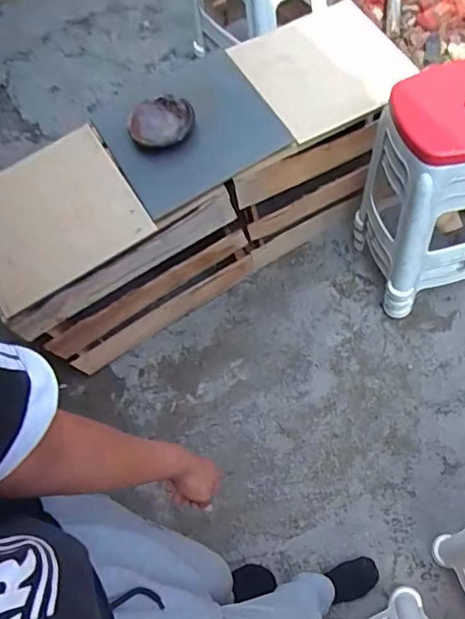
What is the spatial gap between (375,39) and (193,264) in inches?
33.99

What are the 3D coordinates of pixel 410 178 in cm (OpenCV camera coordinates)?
(39.6, -27.8, 110.8)

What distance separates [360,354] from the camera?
55.02 inches

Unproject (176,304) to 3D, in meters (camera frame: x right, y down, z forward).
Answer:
(-0.139, 0.004, 1.514)

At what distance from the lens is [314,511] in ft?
4.04

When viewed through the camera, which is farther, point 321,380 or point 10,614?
point 321,380

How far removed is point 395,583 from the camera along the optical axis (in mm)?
1090

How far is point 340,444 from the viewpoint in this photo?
1.30 meters

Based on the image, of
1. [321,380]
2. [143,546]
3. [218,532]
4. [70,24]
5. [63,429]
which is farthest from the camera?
[70,24]

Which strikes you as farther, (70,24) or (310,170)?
(70,24)

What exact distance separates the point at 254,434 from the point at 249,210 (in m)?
0.59

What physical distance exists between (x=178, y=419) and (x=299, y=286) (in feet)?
1.72

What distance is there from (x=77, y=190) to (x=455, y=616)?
52.00 inches

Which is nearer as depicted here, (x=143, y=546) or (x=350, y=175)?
(x=143, y=546)

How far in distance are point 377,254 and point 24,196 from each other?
2.802 feet

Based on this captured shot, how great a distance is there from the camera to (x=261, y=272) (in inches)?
61.89

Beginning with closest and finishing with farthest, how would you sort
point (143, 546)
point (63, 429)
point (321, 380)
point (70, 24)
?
point (63, 429) < point (143, 546) < point (321, 380) < point (70, 24)

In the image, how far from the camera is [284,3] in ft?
5.06

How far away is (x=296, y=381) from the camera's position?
140.4 centimetres

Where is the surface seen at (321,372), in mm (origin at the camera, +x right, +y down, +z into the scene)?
(259, 186, 1402)

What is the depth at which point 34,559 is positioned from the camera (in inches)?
11.02

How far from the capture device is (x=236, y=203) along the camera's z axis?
4.398 feet

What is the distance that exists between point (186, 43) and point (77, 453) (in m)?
1.79
